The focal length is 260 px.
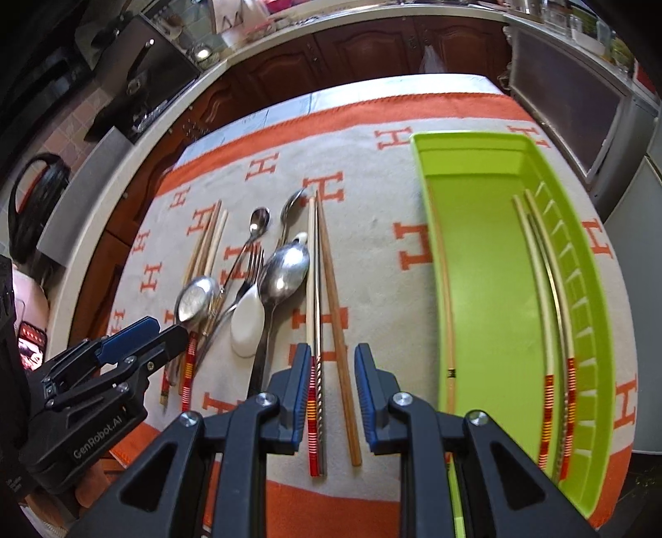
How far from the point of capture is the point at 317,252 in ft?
0.70

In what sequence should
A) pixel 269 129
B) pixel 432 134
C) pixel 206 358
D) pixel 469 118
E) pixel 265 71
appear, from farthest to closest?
pixel 265 71
pixel 269 129
pixel 469 118
pixel 206 358
pixel 432 134

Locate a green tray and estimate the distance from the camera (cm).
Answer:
[476, 149], 17.5 cm

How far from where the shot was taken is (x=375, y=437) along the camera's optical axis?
0.07m

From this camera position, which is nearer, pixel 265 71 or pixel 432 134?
pixel 432 134

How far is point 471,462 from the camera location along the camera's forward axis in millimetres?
51

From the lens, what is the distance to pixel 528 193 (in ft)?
0.55

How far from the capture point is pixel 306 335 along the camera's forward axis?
0.608ft

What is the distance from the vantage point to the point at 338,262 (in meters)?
0.20

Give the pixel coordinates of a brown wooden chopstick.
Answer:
(337,327)

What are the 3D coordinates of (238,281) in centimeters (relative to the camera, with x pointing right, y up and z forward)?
(-9.0, 0.3, 23.1)

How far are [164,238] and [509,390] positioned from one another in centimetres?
43.8

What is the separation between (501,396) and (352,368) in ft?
0.35

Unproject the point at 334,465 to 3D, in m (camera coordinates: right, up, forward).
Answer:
(0.001, -0.124, 0.141)

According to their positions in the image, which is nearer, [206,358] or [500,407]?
[500,407]

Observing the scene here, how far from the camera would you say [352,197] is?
9.05 inches

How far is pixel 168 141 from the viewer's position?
491mm

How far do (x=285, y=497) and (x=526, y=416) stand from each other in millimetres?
180

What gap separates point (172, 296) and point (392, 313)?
248mm
